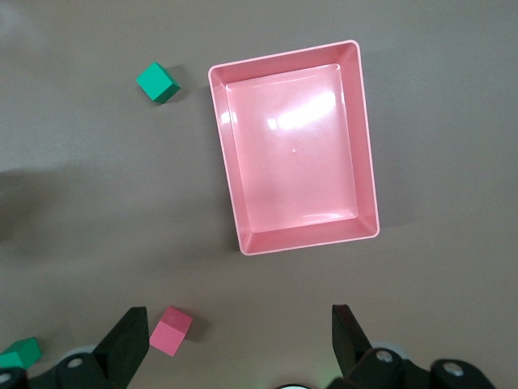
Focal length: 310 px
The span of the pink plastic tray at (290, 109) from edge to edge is 24.4 cm.
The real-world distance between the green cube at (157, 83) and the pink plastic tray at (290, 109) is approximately 24.5 cm.
